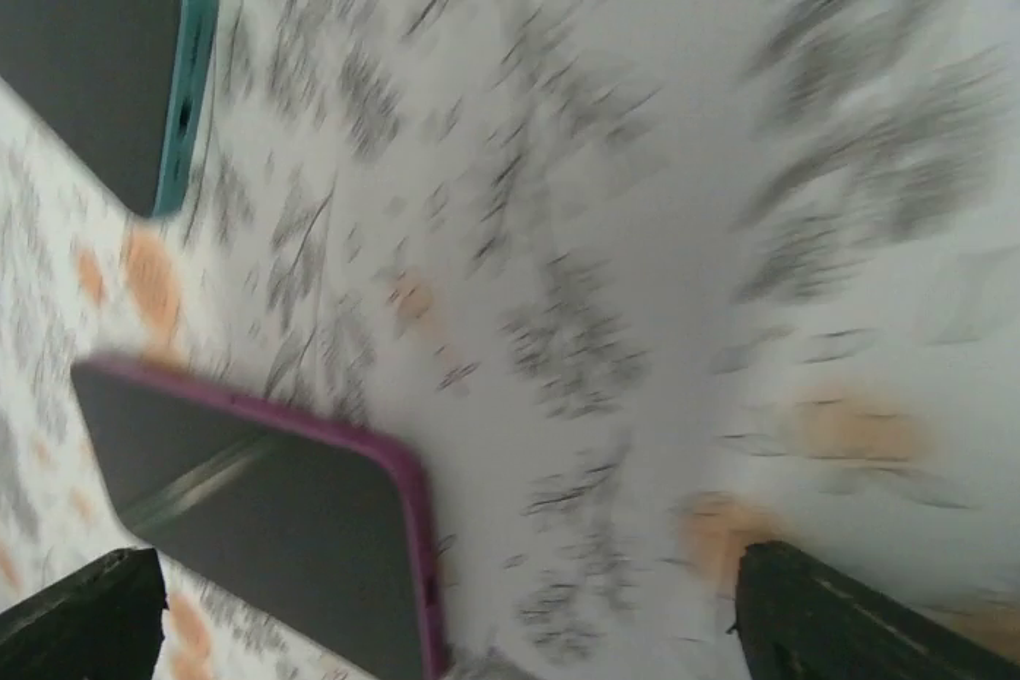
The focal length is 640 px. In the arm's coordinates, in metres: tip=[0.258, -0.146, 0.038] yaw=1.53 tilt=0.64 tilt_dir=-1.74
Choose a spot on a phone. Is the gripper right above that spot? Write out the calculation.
Phone: pixel (275, 496)
Where the gripper would land: (545, 486)
Gap right in the picture ≈ -0.072 m
Gap up in the picture ≈ -0.026 m
Picture right, in the arm's axes = (cos(yaw), sin(yaw)) = (cos(1.53), sin(1.53)) = (0.041, 0.999)
Picture up, in the arm's axes = (-sin(yaw), cos(yaw)) = (-0.999, 0.041)
Move = gap right × picture right + gap up × picture up = -0.072 × (0.041, 0.999) + (-0.026) × (-0.999, 0.041) = (0.023, -0.073) m
New position = tip + move = (0.258, -0.146) + (0.023, -0.073) = (0.281, -0.219) m
Length of the move = √(0.023² + (-0.073)²) = 0.077 m
Lined up (within 0.02 m)? 0.077 ≥ 0.02, so no
